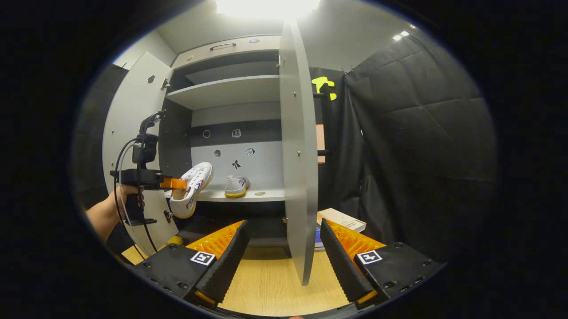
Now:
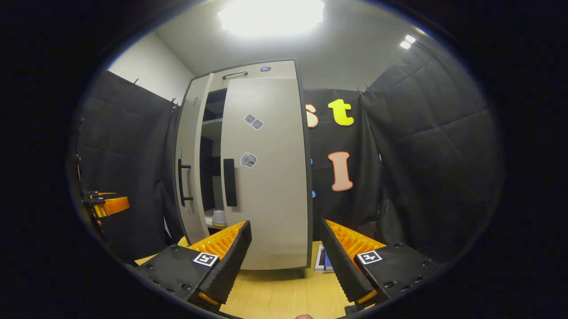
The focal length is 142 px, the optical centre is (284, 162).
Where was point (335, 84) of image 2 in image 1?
[320, 63]
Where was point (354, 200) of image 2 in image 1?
[336, 175]
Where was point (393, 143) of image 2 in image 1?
[376, 120]
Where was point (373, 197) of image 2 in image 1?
[355, 172]
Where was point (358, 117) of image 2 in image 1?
[341, 94]
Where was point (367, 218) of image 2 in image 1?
[350, 193]
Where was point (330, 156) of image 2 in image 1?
hidden
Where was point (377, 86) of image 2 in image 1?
[363, 67]
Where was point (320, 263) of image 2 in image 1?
hidden
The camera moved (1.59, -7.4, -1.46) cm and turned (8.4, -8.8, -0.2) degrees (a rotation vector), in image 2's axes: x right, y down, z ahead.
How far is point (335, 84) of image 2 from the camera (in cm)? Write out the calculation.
Same point in image 1: (320, 63)
Lens distortion: too large to triangulate
Depth by eye ≈ 111.5 cm
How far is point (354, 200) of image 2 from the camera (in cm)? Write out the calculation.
Same point in image 1: (336, 175)
Lens distortion: too large to triangulate
Depth by eye ≈ 98.0 cm
